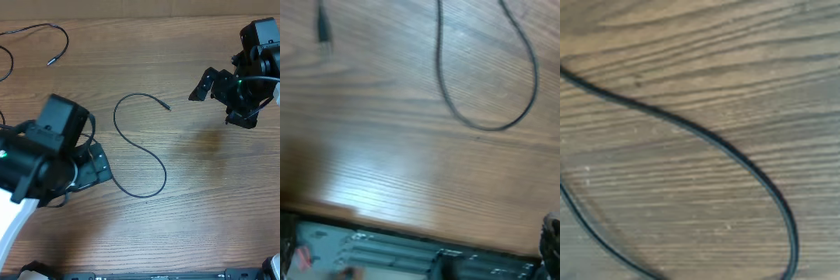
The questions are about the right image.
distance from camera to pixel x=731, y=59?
293 mm
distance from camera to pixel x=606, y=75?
335 mm
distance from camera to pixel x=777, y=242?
336 mm
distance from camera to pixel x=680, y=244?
371 mm
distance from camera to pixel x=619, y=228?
392 mm
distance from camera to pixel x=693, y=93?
313 mm
